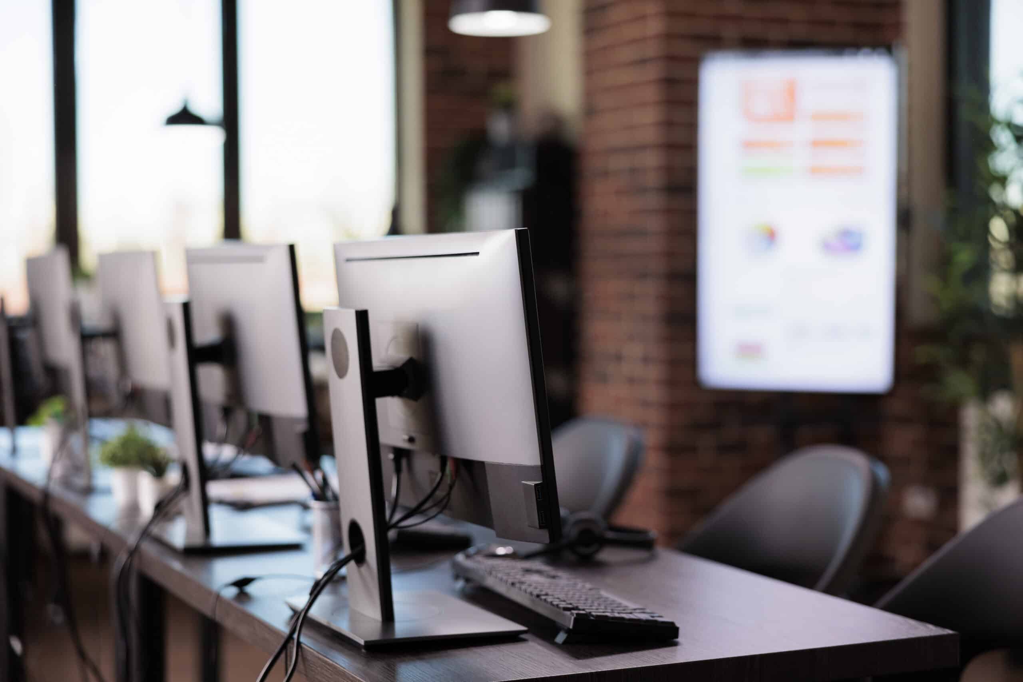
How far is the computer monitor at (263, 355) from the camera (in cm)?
216.6
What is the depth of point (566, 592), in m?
1.707
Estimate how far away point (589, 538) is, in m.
2.205
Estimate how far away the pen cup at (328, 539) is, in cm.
199.3
